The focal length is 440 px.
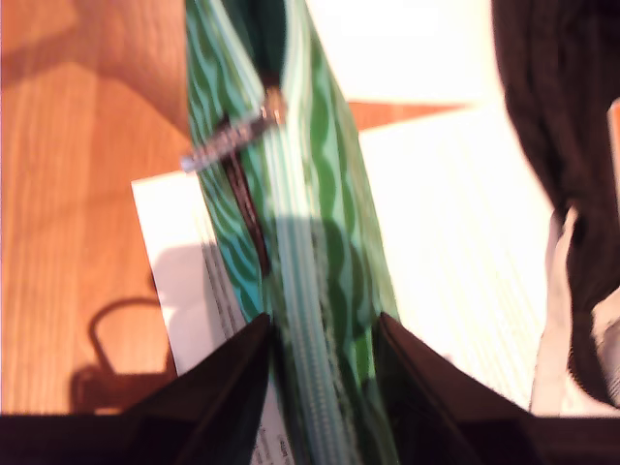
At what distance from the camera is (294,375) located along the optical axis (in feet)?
0.34

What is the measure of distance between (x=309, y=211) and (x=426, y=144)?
0.19m

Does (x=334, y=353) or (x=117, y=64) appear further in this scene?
(x=117, y=64)

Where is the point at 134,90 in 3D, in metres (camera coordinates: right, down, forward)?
(-0.107, -0.085, 0.259)

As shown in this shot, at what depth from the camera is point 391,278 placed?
0.836 ft

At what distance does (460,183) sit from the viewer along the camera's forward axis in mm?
278

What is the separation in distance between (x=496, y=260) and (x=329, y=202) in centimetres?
18.5

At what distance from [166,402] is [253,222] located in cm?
5.8

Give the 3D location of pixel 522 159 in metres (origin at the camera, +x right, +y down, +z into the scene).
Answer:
(0.136, -0.050, 0.290)

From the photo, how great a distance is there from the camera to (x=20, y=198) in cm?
23.2

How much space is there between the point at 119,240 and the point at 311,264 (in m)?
0.16

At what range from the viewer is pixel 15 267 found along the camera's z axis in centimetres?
22.3

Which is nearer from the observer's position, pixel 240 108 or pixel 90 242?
pixel 240 108

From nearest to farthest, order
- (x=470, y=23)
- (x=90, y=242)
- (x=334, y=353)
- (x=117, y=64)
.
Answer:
(x=334, y=353) < (x=90, y=242) < (x=117, y=64) < (x=470, y=23)

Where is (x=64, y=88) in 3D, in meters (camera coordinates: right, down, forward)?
(-0.144, -0.084, 0.252)

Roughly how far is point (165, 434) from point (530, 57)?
0.33m

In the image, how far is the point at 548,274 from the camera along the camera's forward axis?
0.27 meters

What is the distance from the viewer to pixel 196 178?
0.823ft

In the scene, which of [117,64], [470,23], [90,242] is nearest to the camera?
[90,242]

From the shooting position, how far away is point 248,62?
123mm

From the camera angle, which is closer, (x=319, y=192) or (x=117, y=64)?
(x=319, y=192)

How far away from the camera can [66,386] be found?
0.701 feet

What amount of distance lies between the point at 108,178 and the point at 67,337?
3.38 inches
